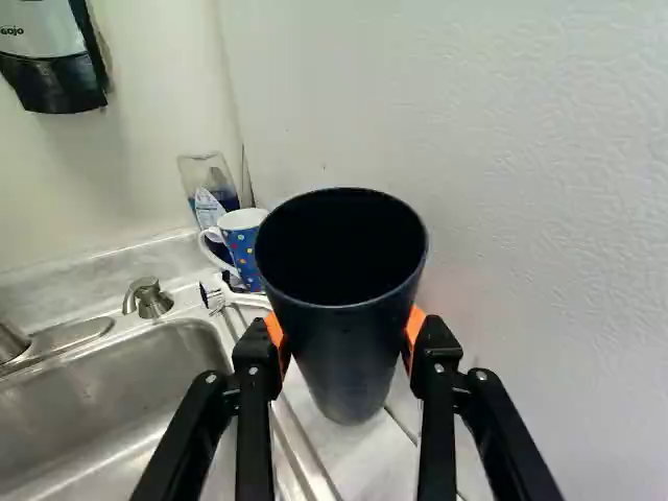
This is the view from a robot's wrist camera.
measured depth of pixel (365, 167) = 20.9 cm
real distance pixel (365, 167) to pixel (238, 161) = 38.3 cm
camera-to-pixel (234, 222) distance = 41.8 cm
